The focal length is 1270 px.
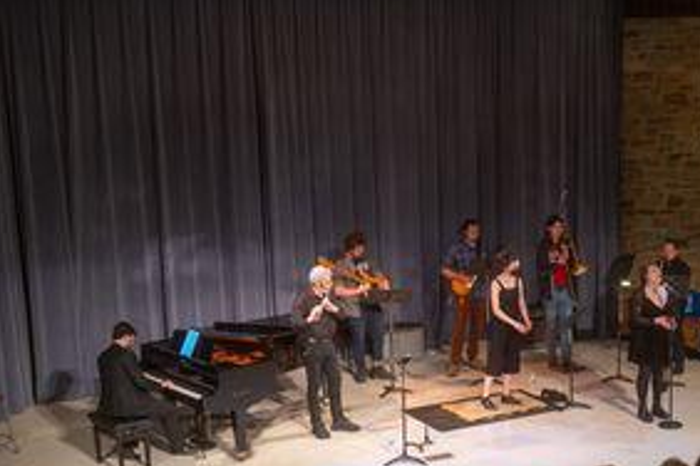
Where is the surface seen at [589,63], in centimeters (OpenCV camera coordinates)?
(256, -182, 1349)

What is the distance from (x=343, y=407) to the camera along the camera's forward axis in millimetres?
10999

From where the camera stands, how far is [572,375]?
11.5 meters

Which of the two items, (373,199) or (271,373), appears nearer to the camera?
(271,373)

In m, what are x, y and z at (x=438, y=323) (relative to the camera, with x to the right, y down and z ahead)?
(0.93, 0.96, 13.36)

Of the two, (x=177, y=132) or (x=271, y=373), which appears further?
(x=177, y=132)

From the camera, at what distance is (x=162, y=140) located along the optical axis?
468 inches

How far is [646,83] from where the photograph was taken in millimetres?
14099

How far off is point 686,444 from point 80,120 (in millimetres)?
5937

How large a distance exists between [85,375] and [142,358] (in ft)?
4.52

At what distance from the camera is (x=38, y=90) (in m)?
11.4

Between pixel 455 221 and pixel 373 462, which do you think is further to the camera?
pixel 455 221

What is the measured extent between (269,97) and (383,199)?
159 centimetres

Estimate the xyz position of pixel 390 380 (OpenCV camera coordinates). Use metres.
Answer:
(0.39, 1.40, 11.98)

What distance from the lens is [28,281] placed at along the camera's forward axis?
11432 mm

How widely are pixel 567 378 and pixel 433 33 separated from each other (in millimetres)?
3839

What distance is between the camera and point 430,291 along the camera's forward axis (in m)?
13.3

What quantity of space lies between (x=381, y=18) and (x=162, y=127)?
8.28 feet

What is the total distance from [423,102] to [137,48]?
2.95 m

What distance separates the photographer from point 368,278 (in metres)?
11.6

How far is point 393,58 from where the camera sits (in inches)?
509
